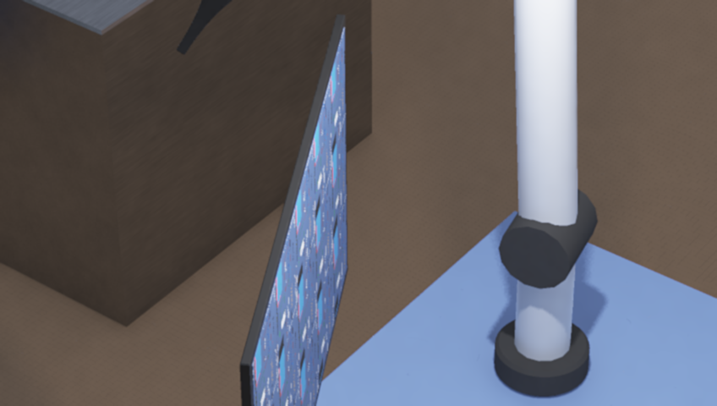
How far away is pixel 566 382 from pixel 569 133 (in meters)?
0.305

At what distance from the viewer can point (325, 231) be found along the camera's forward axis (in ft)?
7.297

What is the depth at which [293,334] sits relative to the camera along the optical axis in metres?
2.072

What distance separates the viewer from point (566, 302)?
8.019 feet

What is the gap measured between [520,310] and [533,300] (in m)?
0.029

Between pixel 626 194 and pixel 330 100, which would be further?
pixel 626 194

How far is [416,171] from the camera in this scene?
153.84 inches

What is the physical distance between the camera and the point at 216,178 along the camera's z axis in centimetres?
364.0

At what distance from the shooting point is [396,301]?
3640 millimetres

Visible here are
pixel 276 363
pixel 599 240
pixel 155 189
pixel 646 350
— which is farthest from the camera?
pixel 599 240

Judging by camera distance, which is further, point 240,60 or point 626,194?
point 626,194

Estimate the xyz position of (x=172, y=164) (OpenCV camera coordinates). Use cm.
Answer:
(-27.9, -5.8, 352.7)

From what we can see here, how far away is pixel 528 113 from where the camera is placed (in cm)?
230.0

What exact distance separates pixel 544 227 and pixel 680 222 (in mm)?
1468

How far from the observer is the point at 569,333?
2.480 meters

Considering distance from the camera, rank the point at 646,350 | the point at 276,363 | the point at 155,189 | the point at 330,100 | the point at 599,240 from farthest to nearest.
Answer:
the point at 599,240, the point at 155,189, the point at 646,350, the point at 330,100, the point at 276,363

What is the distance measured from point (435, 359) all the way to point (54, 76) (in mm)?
1052

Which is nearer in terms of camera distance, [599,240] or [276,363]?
[276,363]

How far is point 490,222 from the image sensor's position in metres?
3.796

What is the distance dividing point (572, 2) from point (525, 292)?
35.0cm

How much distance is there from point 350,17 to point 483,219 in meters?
0.390

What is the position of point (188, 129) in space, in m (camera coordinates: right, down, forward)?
(-0.254, -0.110, 3.530)

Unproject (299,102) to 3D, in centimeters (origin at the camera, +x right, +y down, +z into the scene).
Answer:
(-9.4, -16.0, 376.1)
